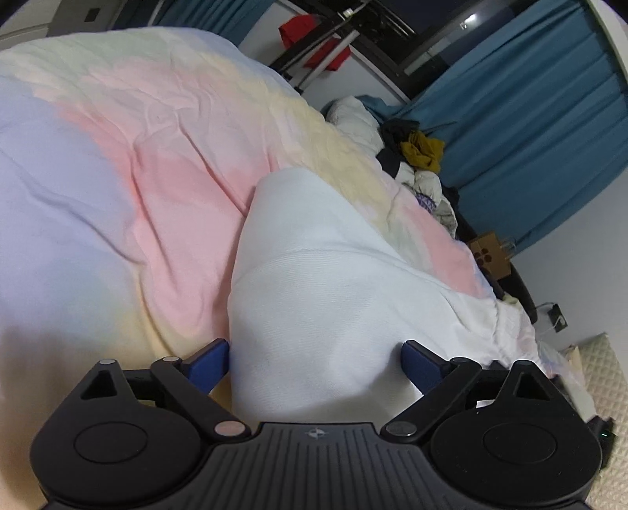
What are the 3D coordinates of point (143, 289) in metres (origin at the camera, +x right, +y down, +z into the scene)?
(-0.104, 0.011, 0.156)

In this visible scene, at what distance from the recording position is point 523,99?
3.972 feet

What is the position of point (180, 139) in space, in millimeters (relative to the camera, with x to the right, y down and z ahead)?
(-134, -131, 248)

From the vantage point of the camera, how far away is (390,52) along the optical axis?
137.0 centimetres

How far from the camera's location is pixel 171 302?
6.56 inches

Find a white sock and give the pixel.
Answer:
(314, 283)

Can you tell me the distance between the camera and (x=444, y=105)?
1.333m

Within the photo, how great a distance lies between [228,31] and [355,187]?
1450mm

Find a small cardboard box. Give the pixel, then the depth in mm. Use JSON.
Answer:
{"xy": [489, 255], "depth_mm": 1707}

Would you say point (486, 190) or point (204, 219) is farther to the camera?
point (486, 190)

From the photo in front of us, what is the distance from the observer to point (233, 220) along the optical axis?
9.46 inches

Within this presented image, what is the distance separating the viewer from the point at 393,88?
4.592 feet

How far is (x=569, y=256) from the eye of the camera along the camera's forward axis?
5.040 feet

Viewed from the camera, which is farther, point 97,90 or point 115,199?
point 97,90

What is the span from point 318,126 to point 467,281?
1.723 feet

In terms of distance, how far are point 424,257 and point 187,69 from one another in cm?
54.9

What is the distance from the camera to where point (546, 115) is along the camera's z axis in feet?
4.063

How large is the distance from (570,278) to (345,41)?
1992 mm

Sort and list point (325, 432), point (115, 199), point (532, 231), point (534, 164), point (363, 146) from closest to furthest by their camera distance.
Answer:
point (325, 432) → point (115, 199) → point (363, 146) → point (534, 164) → point (532, 231)
